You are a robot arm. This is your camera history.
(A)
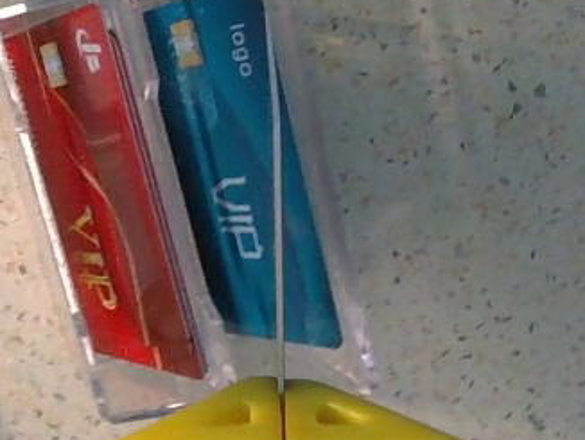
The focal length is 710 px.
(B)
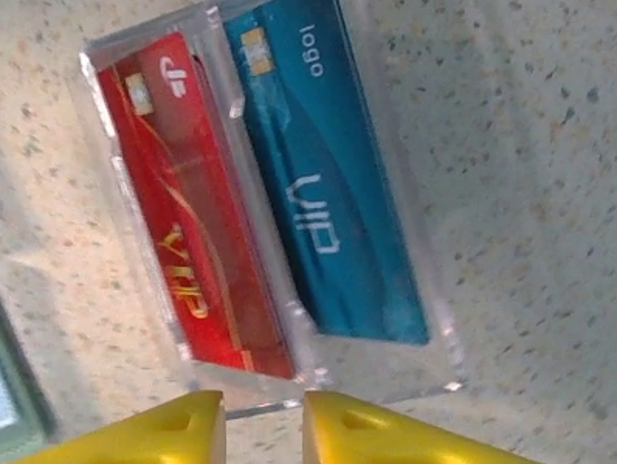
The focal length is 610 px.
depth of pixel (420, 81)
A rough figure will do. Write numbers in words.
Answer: nineteen centimetres
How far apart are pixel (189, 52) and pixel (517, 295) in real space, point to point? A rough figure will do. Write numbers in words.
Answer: fourteen centimetres
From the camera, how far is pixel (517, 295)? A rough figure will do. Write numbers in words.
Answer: twenty-one centimetres
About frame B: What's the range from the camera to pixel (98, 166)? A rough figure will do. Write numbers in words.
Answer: nineteen centimetres
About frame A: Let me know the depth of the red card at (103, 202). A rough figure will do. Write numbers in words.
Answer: eighteen centimetres
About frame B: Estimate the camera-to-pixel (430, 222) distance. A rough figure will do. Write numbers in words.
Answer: twenty centimetres
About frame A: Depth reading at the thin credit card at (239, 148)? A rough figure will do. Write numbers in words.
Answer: sixteen centimetres
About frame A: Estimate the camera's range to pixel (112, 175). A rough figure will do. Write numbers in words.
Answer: seventeen centimetres
